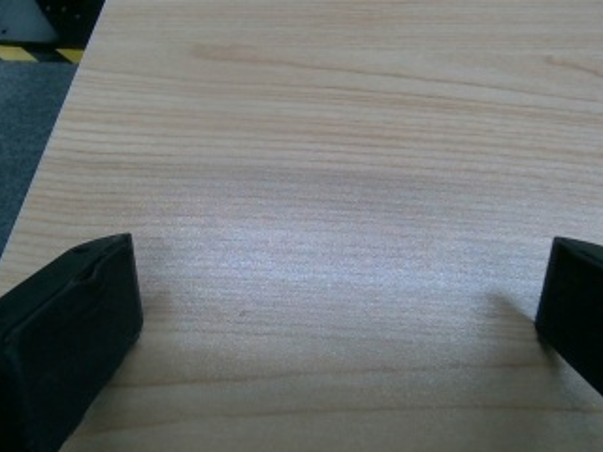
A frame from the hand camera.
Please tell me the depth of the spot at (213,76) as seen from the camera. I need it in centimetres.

13cm.

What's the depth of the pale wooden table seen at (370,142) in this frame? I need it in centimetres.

12cm.

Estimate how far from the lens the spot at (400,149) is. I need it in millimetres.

117mm.

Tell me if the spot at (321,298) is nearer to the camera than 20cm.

Yes.

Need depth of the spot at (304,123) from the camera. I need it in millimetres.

121mm.

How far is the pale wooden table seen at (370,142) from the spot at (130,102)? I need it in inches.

3in.

